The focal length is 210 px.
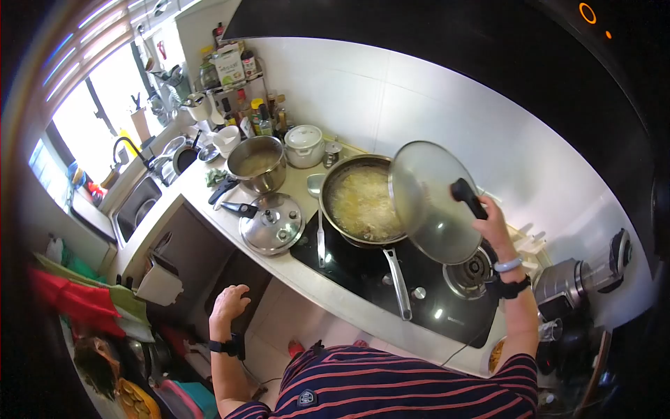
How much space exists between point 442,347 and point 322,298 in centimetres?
41.6

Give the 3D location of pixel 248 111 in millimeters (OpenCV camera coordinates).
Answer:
(-430, -429, 838)

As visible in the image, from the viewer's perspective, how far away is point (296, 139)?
2.635 feet

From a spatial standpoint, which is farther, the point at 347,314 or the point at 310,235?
the point at 310,235

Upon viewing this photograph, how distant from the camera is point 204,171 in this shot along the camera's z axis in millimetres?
864

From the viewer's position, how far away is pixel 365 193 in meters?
0.691

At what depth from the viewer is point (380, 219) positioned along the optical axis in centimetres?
64.1

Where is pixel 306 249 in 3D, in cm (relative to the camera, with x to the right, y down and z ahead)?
(-12.0, 14.0, 68.0)

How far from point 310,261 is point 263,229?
0.857 feet

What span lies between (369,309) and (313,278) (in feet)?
0.641

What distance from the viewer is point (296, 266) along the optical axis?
655 millimetres

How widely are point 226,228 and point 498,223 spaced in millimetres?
837

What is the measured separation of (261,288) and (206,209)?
2.334 feet

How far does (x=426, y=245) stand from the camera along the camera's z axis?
1.614ft

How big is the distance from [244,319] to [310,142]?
1.133 meters

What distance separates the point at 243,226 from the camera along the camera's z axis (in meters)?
0.704

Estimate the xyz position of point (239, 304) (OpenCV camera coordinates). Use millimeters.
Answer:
(-238, 227, 415)

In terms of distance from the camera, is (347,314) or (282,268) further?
(282,268)

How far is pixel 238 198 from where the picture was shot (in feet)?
2.579

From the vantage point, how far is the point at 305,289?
611mm
